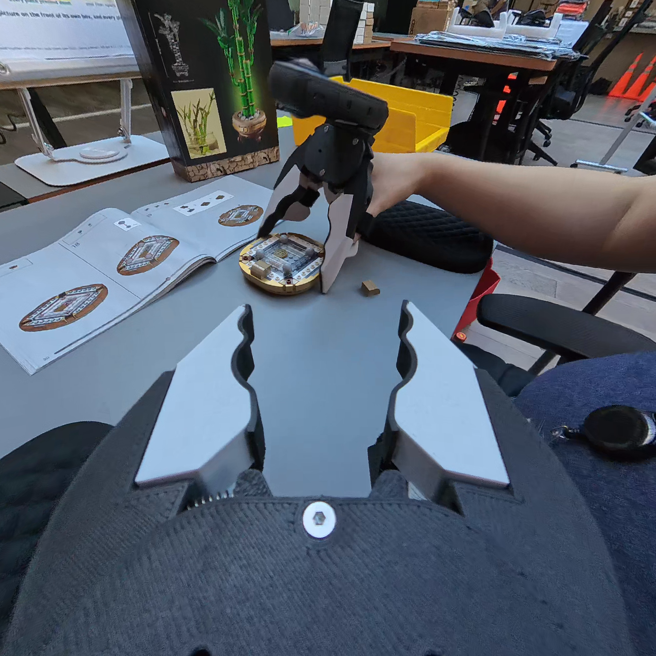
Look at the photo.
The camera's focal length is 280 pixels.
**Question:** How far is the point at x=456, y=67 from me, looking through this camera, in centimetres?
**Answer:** 133.3 cm.

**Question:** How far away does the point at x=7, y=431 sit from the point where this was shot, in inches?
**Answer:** 7.6 in.

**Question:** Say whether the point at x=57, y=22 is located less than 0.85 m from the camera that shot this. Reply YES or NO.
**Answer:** YES.

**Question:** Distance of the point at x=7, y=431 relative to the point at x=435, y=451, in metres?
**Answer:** 0.286 m.

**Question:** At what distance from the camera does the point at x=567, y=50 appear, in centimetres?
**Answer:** 117.6 cm.

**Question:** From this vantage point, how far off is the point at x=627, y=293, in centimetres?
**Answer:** 150.1 cm.

